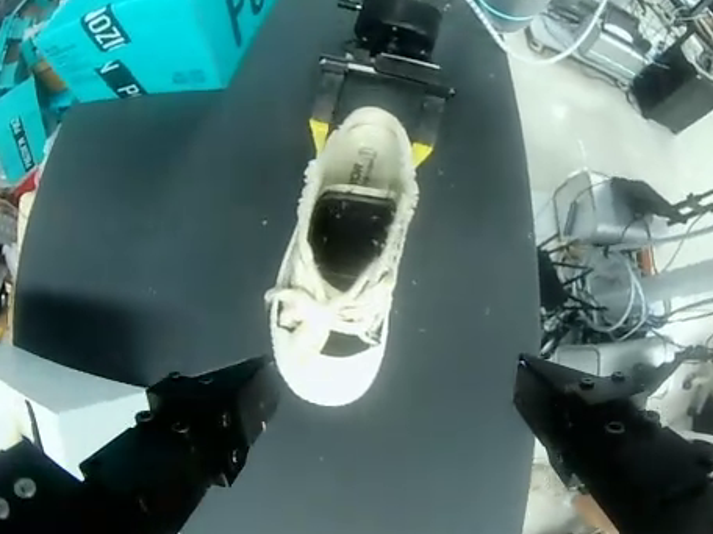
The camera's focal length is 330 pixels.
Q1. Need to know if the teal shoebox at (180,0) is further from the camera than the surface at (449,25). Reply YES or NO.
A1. NO

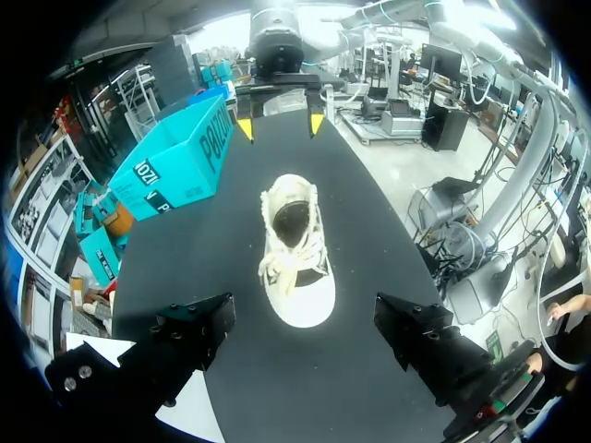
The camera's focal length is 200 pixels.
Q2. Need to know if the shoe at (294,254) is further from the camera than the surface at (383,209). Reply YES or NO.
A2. NO

